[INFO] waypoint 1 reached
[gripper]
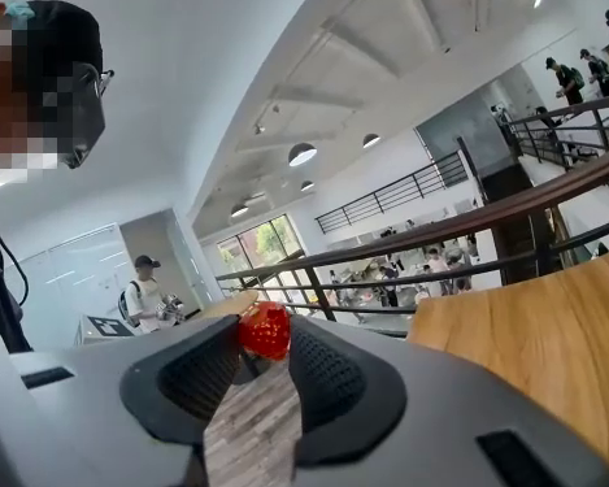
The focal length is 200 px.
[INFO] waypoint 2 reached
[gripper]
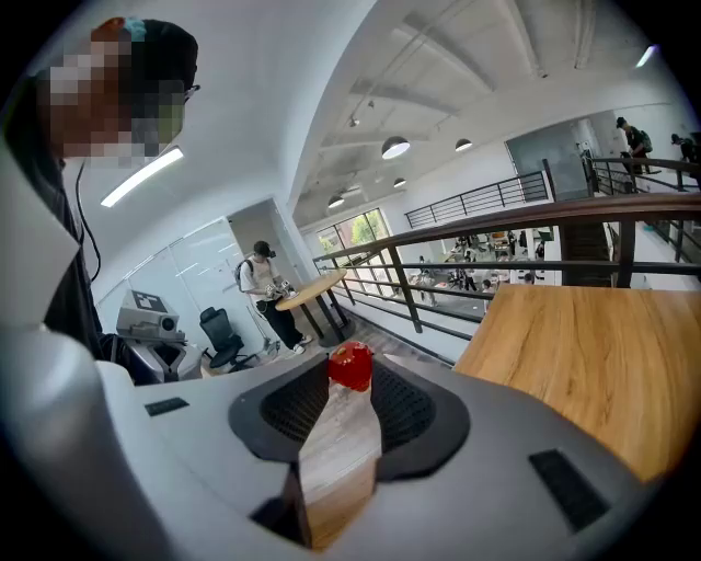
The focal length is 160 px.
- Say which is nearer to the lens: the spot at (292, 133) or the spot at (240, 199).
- The spot at (292, 133)
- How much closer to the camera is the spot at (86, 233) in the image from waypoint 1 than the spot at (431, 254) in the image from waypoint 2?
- 4.70 m
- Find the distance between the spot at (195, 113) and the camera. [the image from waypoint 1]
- Approximately 1.26 m
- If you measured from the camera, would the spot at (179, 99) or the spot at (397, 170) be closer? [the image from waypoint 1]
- The spot at (179, 99)
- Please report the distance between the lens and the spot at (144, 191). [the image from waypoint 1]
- Approximately 1.84 m
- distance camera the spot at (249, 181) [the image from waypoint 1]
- Approximately 4.74 m
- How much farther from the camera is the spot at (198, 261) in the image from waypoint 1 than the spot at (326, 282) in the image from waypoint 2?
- 0.62 m
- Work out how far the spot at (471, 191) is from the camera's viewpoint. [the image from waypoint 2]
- Approximately 3.54 m
